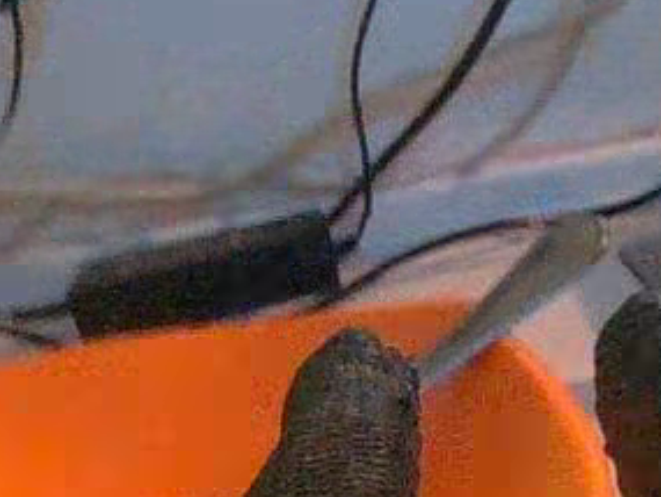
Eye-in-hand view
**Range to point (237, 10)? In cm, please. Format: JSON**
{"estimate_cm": 48.7}

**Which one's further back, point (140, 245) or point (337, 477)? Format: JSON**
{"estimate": "point (140, 245)"}

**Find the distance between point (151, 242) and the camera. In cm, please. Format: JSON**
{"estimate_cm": 51.8}

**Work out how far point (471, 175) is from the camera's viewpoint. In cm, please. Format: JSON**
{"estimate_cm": 50.8}

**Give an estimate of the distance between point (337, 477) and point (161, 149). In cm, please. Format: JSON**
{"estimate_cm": 45.4}

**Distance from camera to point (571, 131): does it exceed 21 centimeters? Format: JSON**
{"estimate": true}

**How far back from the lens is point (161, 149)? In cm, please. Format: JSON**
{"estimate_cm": 51.3}

